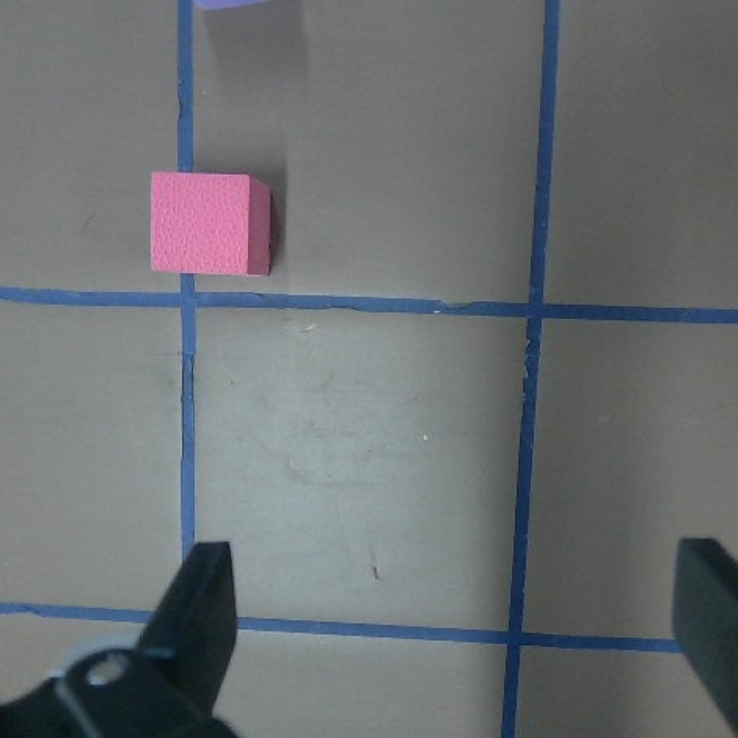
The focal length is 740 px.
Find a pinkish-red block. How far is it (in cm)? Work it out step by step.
Pixel: (208, 219)
Opposite edges: (151, 223), (269, 223)
Size in the image = 269 - 151 = 118 px
Physical size ≈ 7.4 cm
Distance = focal length * physical size / size in the image = 740 * 7.4 / 118 = 46.4 cm
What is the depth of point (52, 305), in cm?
51.6
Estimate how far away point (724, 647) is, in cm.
12.1
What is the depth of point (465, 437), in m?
0.51
